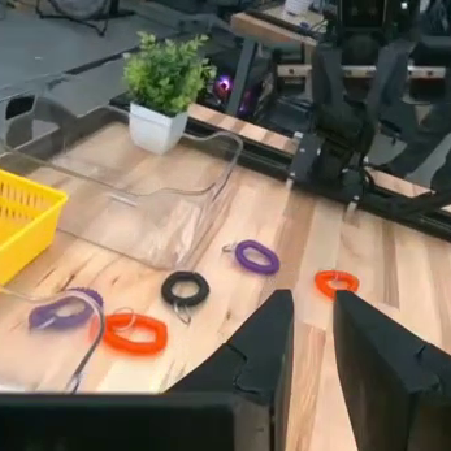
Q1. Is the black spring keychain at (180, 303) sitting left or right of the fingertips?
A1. left

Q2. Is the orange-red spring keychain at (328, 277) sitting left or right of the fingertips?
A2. right

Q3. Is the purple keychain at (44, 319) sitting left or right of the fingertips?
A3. left

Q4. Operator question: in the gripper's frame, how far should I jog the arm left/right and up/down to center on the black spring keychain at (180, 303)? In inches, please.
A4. left: 4.3 inches and down: 6.0 inches

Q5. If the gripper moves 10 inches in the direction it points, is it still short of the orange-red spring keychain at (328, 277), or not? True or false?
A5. true

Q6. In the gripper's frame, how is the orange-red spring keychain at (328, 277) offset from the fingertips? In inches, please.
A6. right: 2.1 inches, down: 6.8 inches and forward: 15.3 inches

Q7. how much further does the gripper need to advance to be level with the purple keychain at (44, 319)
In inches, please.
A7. about 8.9 inches

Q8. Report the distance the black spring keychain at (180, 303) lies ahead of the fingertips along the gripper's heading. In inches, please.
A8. about 11.0 inches

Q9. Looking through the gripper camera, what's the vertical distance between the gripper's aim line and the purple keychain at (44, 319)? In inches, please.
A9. down: 5.4 inches

